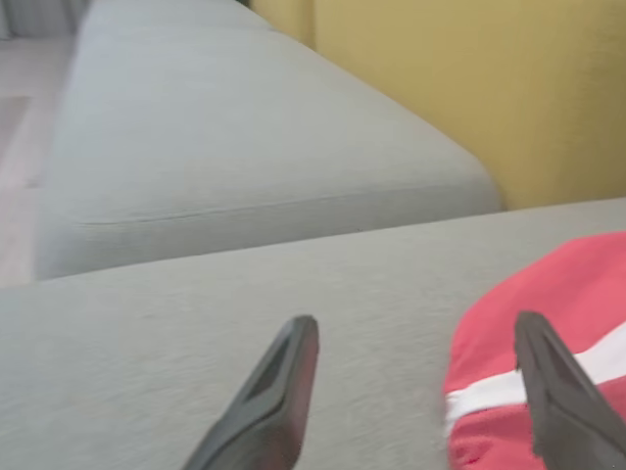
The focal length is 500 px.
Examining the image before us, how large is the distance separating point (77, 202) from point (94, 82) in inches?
17.97

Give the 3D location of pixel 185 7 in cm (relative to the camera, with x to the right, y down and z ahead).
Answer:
(-39.9, -73.1, 178.6)

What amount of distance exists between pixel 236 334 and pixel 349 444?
107 millimetres

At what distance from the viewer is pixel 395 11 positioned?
100.9 cm

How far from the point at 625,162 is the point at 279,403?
2.286ft

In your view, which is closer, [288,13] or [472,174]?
[472,174]

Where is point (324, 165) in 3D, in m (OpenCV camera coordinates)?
(0.016, -0.084, 0.624)

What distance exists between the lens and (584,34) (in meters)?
0.561

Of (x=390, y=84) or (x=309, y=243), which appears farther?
(x=390, y=84)

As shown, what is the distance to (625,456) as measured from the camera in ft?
0.200

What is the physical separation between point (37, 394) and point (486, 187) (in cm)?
56.8

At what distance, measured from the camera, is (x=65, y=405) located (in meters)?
0.265

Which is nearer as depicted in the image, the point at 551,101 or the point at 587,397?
the point at 587,397

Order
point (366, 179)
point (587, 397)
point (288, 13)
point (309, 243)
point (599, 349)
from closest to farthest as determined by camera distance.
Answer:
point (587, 397)
point (599, 349)
point (309, 243)
point (366, 179)
point (288, 13)

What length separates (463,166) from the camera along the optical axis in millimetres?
674

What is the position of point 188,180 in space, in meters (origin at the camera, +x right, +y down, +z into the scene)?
(-0.131, -0.057, 0.583)

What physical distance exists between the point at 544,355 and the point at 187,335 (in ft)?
0.842

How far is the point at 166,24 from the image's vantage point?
1479 millimetres

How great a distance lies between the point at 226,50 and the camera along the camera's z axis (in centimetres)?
115.6

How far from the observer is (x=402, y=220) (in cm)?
61.3

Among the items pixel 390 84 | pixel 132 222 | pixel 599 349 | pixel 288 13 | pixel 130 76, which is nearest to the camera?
pixel 599 349

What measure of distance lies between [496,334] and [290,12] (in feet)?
5.418

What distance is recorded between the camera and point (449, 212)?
63.3 cm
